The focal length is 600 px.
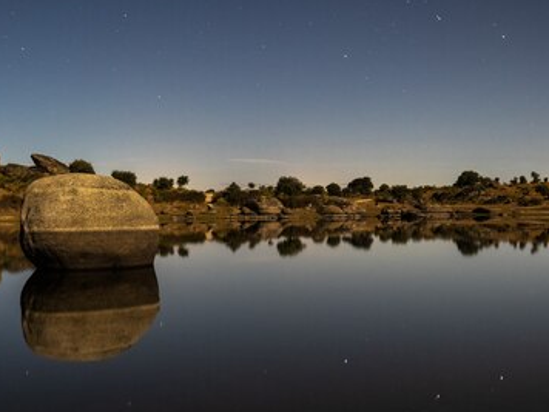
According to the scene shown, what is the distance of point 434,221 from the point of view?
71.2 metres

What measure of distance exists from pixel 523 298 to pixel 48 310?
10.2 m

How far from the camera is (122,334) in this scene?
369 inches

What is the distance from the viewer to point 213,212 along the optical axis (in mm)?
79045

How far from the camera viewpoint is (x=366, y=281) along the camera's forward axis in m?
16.8

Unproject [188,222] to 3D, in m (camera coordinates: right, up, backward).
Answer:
(-9.19, -1.84, -64.08)

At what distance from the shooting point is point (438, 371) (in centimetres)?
775

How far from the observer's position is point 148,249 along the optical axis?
18.2m

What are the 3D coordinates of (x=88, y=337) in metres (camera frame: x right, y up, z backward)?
(-2.88, -2.04, -9.04)

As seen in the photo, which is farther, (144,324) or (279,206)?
(279,206)

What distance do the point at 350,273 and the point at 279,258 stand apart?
5.57m

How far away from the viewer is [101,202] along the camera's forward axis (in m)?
16.9

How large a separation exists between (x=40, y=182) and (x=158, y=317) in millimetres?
8696

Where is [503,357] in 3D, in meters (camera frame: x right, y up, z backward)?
(3.08, -2.07, -8.61)

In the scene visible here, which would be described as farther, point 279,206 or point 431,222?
point 279,206

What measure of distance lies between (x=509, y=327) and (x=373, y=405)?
532cm

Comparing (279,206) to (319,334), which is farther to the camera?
(279,206)

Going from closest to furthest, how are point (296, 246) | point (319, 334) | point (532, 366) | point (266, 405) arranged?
point (266, 405) < point (532, 366) < point (319, 334) < point (296, 246)

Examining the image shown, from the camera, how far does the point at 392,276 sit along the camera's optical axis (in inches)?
704

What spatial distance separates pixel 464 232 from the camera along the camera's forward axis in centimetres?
4553

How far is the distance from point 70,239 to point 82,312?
6.16 metres

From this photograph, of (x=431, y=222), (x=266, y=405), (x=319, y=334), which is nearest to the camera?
(x=266, y=405)

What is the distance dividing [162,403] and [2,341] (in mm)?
4087
